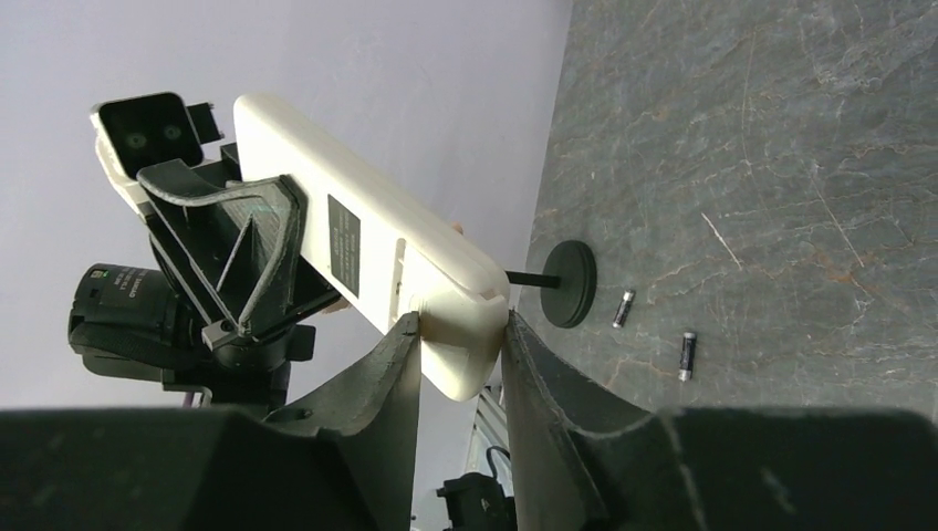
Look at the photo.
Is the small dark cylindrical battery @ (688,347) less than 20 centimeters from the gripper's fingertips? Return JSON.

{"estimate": false}

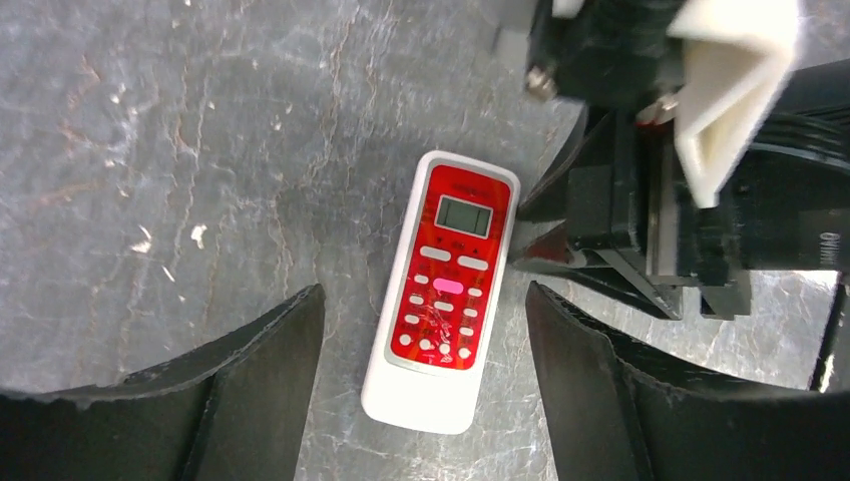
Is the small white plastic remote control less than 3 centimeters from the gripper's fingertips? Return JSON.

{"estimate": false}

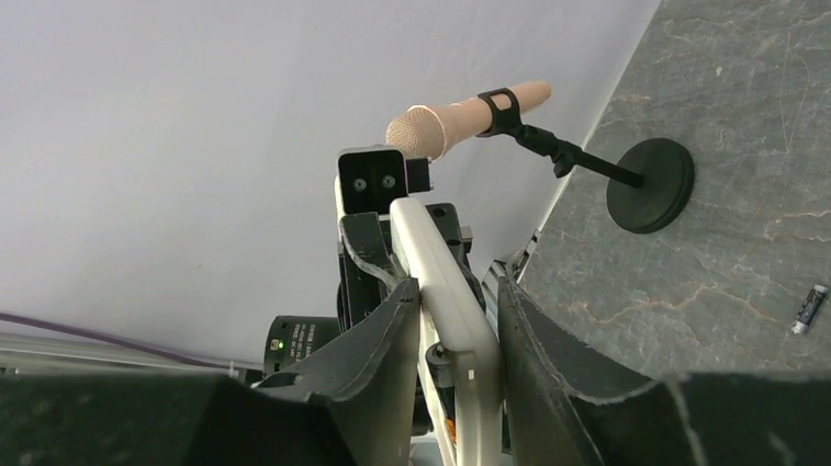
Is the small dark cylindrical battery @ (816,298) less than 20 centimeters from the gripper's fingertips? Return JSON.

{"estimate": false}

